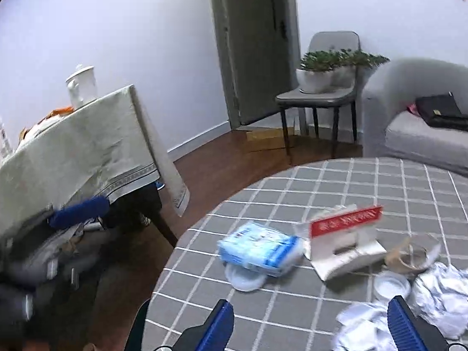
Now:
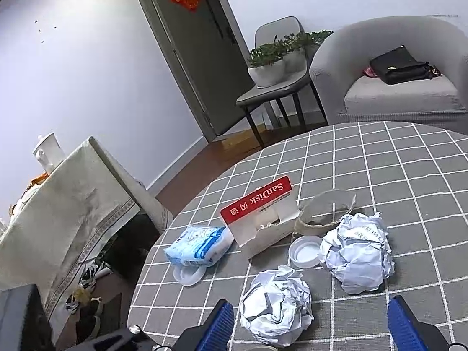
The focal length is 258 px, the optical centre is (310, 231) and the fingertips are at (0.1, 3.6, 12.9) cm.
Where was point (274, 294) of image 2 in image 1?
[385, 332]
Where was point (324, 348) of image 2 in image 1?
out of view
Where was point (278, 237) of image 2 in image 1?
[360, 266]
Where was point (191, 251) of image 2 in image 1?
[260, 255]
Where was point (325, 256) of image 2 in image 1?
[424, 300]
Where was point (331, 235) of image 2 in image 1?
[429, 280]
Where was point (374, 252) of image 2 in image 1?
out of view
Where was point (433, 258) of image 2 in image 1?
out of view
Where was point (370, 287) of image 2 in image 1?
[451, 335]
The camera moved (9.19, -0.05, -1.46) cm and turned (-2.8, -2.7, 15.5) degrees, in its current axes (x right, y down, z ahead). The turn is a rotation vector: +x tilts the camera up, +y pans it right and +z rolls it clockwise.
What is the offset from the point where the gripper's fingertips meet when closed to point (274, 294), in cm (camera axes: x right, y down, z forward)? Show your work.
Match in image 1: (385, 332)
Lens distortion: large, but it has little effect on this depth
Without the rotation = (385, 332) rotated by (2.8, 2.7, -15.5) degrees = (420, 294)
Parallax in x = 420 − 274 = 146 px
Pixels from centre = 420 − 310 = 110 px
Depth = (focal length × move right − pixels from centre × move ahead) / parallax = (258 × 9.19 − 110 × (-1.46)) / 146 = (2371.02 − (-160.6)) / 146 = 2531.62 / 146 = 17.3 cm
Right of the camera = (x − centre x) × depth / focal length = (274 − 310) × 17.3 / 258 = -2.4 cm
Down from the camera = (y − centre y) × depth / focal length = (294 − 231) × 17.3 / 258 = 4.2 cm
From the fingertips = (right, down, depth) − fingertips = (-2.4, 4.2, 17.3) − (0.1, 3.6, 12.9) = (-2.5, 0.6, 4.4) cm
Between the fingers? no
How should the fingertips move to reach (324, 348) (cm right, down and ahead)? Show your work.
Match in image 1: out of view, so can't triangulate
Depth by eye ≈ 16.4 cm
Right of the camera ≈ 1.0 cm
Down from the camera ≈ 8.0 cm
From the fingertips = (right, down, depth) − fingertips = (1.0, 8.0, 16.4) − (0.1, 3.6, 12.9) = (0.9, 4.4, 3.5) cm
Between the fingers? no
